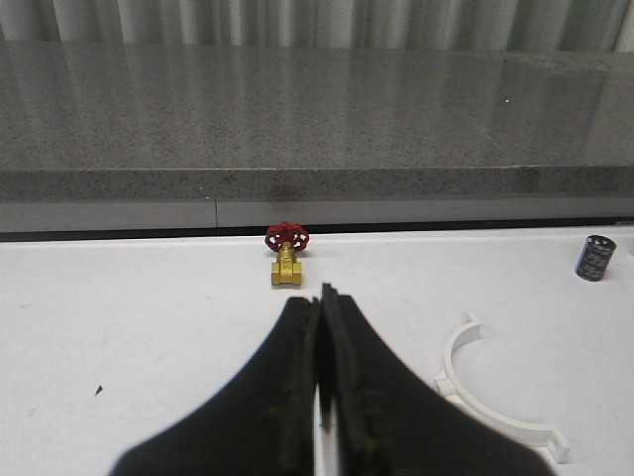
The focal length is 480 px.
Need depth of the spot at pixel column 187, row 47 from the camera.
about 104.2 centimeters

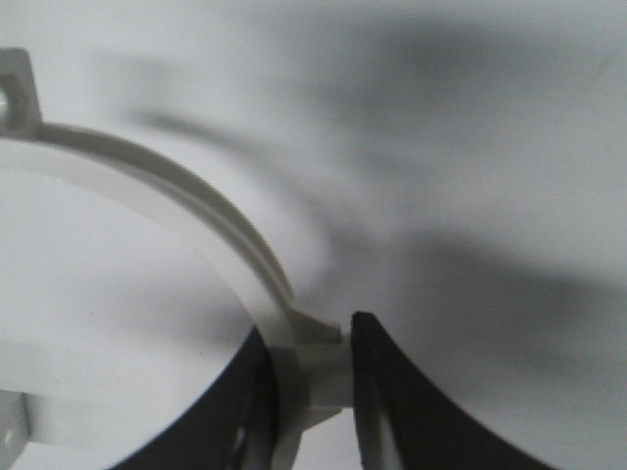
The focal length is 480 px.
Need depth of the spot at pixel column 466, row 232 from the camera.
about 14.9 centimeters

